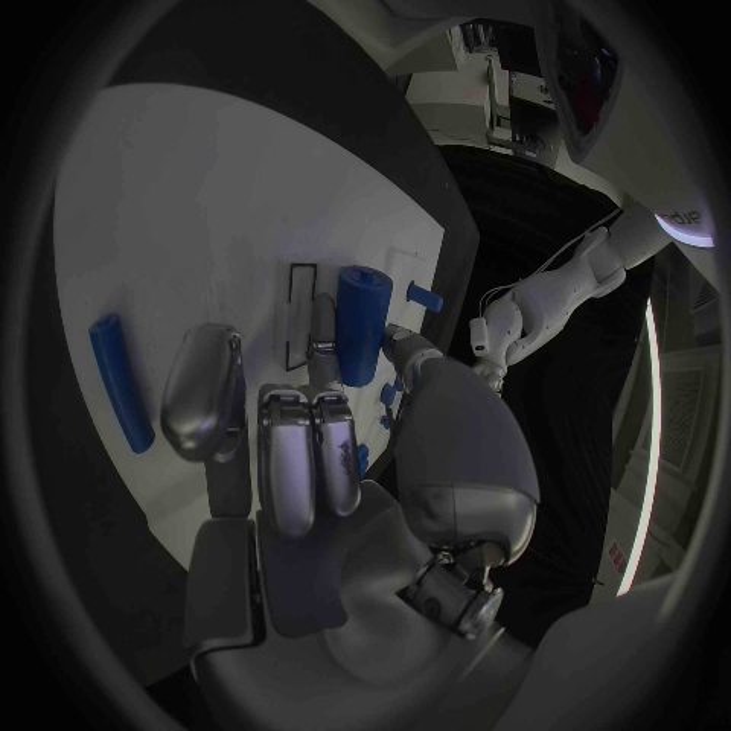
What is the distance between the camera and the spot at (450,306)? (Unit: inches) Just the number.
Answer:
18.5
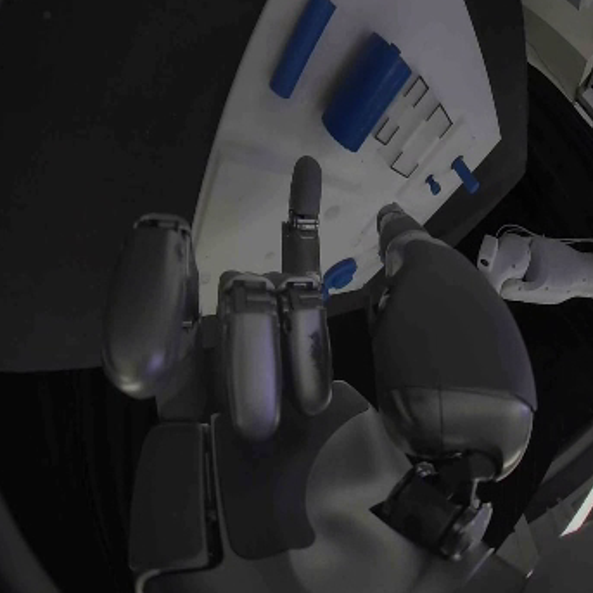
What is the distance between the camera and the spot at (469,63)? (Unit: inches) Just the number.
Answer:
5.0
